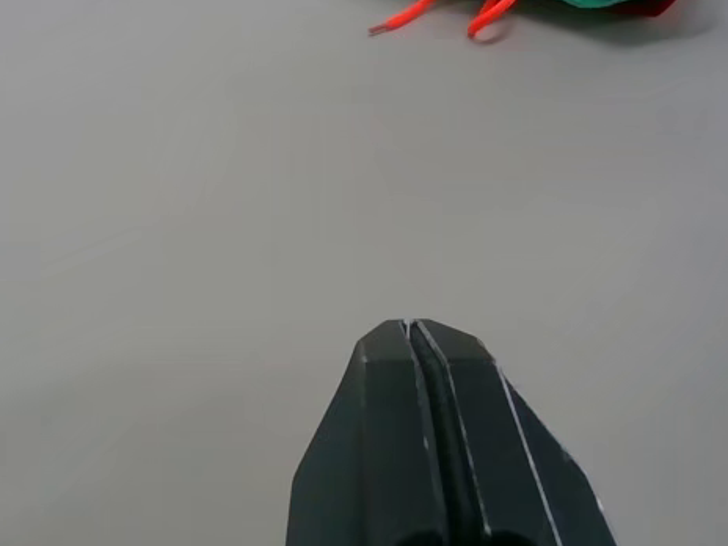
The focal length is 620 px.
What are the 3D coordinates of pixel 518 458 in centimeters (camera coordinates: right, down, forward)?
(1.6, 1.9, 6.3)

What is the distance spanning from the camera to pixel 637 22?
32.1 centimetres

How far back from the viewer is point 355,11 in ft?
1.082

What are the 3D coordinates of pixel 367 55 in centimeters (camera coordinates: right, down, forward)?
(0.2, -10.4, 29.8)

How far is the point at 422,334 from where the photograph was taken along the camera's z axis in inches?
3.30

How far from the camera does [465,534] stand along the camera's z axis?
0.191 feet

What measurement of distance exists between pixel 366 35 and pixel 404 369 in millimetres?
272

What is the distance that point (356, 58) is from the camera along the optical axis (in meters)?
0.297

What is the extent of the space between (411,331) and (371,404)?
2.0 centimetres

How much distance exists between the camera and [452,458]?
0.063 metres

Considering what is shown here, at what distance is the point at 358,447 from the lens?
6.4cm

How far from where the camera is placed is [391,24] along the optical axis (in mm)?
314

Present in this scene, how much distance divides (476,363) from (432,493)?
2.0 cm

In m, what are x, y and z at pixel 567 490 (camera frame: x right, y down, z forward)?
(0.020, 0.022, 0.062)

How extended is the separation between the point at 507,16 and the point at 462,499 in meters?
0.313

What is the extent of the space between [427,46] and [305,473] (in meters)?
0.273

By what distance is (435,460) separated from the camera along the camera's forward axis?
0.205ft
